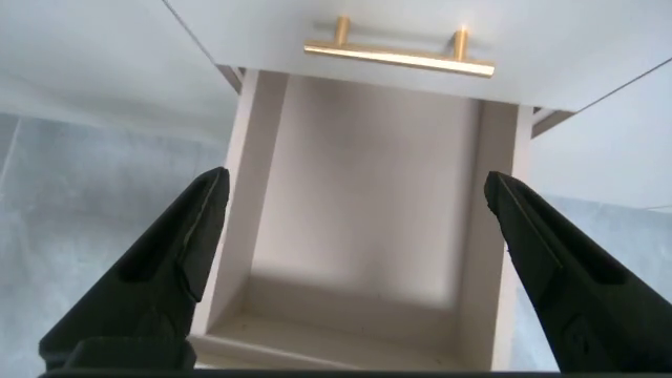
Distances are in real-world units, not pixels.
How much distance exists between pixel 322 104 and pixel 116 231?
0.710 metres

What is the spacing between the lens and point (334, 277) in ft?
1.660

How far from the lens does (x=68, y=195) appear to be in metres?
0.900

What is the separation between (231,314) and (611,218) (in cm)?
83.3

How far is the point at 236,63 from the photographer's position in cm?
32.8

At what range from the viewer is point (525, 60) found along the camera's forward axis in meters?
0.262

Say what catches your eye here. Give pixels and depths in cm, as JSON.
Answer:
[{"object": "pulled-out drawer", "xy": [366, 274], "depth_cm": 50.2}]

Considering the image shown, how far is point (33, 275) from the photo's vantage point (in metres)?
0.918

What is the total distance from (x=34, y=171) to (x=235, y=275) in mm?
822

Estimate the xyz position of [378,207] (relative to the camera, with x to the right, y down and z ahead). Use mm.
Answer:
(62, 30, 495)

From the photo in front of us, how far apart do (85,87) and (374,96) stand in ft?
1.281

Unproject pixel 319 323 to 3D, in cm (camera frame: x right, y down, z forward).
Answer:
(-2.2, 20.0, 49.7)

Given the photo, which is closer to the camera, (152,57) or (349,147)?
(152,57)

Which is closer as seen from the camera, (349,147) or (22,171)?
(349,147)

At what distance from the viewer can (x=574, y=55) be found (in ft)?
0.810

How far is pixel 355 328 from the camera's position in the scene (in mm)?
493

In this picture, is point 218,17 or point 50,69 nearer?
point 218,17

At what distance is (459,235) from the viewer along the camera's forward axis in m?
0.482
